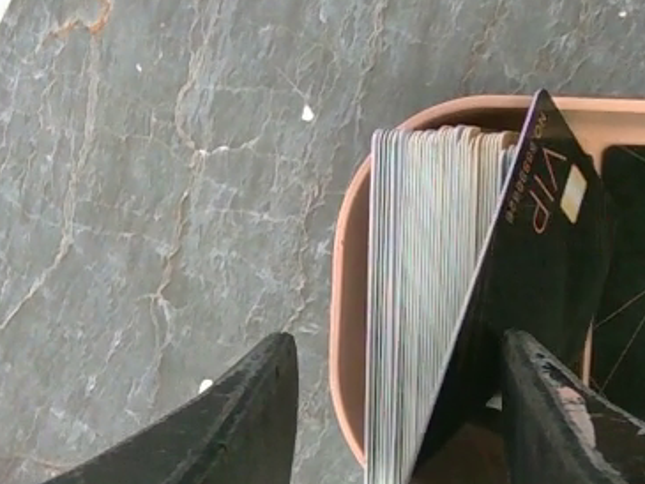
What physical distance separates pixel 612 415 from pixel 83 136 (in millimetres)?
226

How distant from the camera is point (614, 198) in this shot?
0.183 metres

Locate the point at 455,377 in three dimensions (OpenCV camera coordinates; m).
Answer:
(0.024, 0.024, 0.137)

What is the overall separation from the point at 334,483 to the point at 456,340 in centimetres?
12.3

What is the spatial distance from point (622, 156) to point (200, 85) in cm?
13.6

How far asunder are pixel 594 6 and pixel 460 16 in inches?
1.44

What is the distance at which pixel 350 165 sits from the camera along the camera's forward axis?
0.230 meters

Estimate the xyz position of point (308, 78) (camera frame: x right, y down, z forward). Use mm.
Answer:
(-4, -49, 234)

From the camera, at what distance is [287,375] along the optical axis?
125 millimetres

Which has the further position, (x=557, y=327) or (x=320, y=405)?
(x=320, y=405)

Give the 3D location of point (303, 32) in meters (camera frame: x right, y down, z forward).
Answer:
(-0.005, -0.063, 0.234)

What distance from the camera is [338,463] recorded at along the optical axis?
24.0cm

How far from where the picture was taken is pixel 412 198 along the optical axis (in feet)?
0.503

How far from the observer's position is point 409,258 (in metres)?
0.154

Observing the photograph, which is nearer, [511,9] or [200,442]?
[200,442]

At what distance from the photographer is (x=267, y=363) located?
0.399ft

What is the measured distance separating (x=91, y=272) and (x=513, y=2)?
0.172 m

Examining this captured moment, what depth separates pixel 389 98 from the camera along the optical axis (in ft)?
0.728

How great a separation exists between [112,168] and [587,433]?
0.713 feet

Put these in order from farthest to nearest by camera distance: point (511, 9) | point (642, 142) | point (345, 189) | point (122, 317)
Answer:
point (122, 317)
point (345, 189)
point (511, 9)
point (642, 142)

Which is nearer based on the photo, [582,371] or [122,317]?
[582,371]

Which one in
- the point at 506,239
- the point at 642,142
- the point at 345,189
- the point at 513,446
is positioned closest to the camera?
the point at 513,446

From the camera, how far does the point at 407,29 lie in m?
0.217
